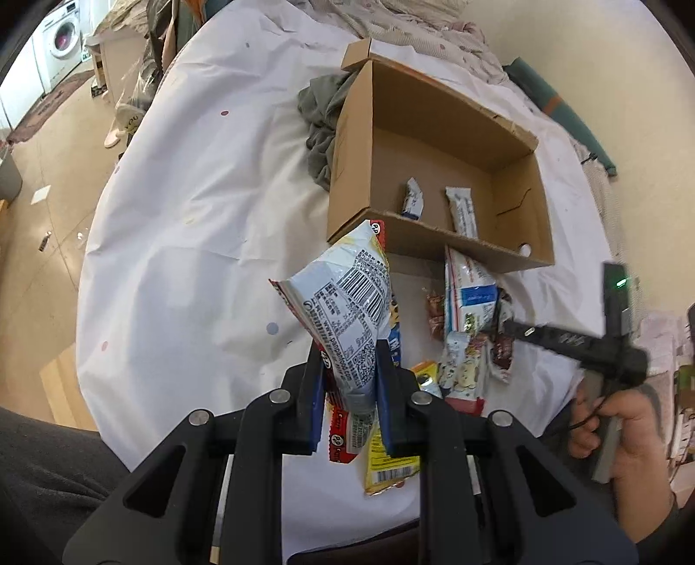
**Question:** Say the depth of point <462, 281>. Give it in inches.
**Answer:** The camera is 9.4 in from point <462, 281>.

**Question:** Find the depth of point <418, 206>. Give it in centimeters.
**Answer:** Somewhere near 29.6 cm.

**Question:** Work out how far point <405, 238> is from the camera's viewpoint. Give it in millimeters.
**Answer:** That's 234 mm.

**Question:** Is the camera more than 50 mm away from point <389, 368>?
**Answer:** yes

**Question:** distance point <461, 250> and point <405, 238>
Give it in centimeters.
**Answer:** About 6.3 cm apart.

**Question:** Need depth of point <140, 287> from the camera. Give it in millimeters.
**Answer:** Estimated at 177 mm.

